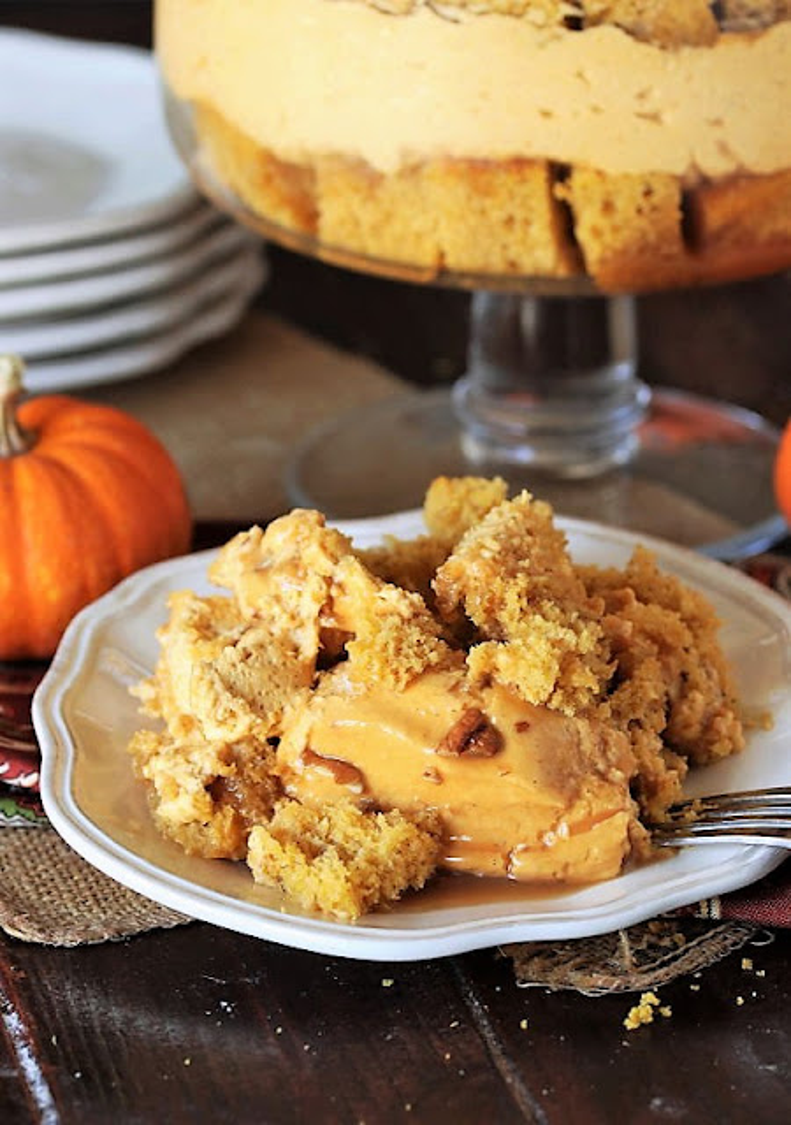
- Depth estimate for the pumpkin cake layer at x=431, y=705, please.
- Its depth is about 69.4 cm.
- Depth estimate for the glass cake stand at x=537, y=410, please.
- Its depth is about 97.6 cm.
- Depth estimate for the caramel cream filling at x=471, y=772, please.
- Its depth is about 69.2 cm.
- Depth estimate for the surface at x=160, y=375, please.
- Its depth is about 105.0 cm.
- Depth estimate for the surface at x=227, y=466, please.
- Its depth is about 98.2 cm.
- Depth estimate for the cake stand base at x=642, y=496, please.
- Its depth is about 96.1 cm.
